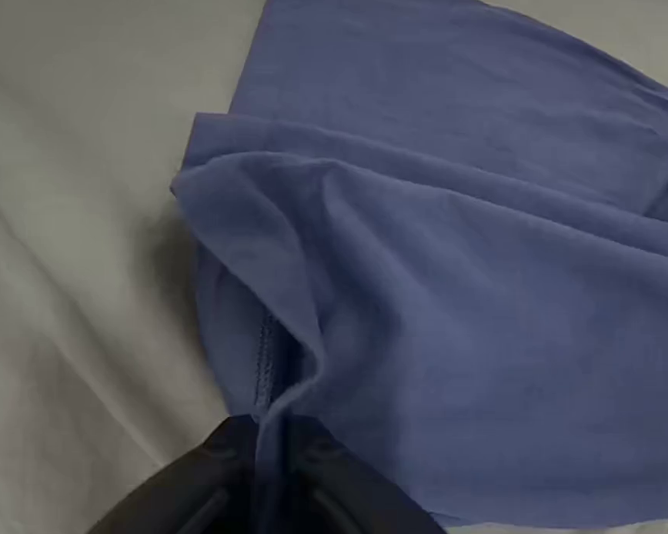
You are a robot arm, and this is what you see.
> Relative to the spot at 49,240, how far back does the spot at 324,135 sit?
Options: 0.054 metres | 0.087 metres
0.054 metres
> Distance between the spot at 383,69 and the spot at 587,188 please
Options: 0.270 metres | 0.135 metres
0.135 metres
> Estimate how far from the lens the spot at 383,69 is.
Options: 0.222 metres | 0.116 metres
0.222 metres
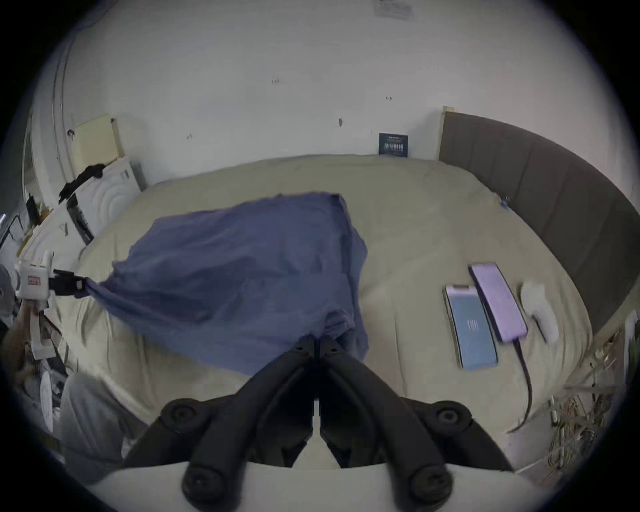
> Distance between the spot at 391,321 and the spot at 300,108 please
Options: 0.548 metres | 1.093 metres
1.093 metres
> Estimate how far from the lens the spot at 300,108 is.
Options: 1.368 metres | 0.499 metres | 0.301 metres | 0.826 metres
0.826 metres
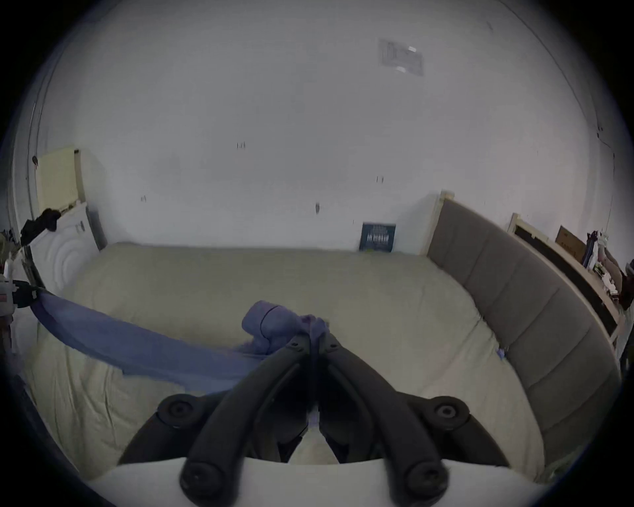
> Distance between the spot at 192,272 and the spot at 402,305 please
Options: 5.050 metres | 2.711 metres | 1.455 metres | 0.781 metres
0.781 metres
> Estimate how far from the lens the spot at 237,137 is.
Options: 0.283 metres | 0.427 metres | 0.644 metres | 0.970 metres
0.644 metres
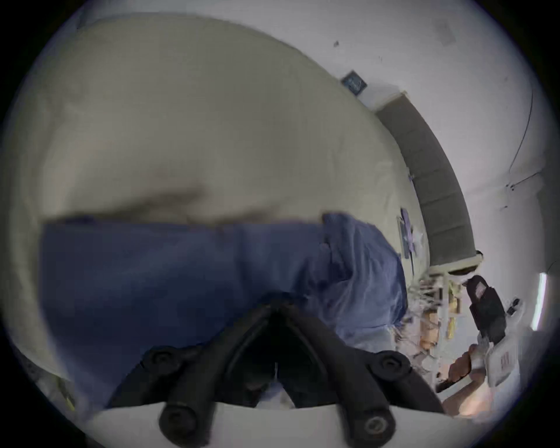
> Distance between the spot at 373,162 and the spot at 292,86 please
Options: 0.160 metres | 0.302 metres
0.302 metres
> Estimate how far from the lens the spot at 381,197 is.
Options: 0.189 metres | 0.095 metres | 0.376 metres | 0.747 metres
0.376 metres
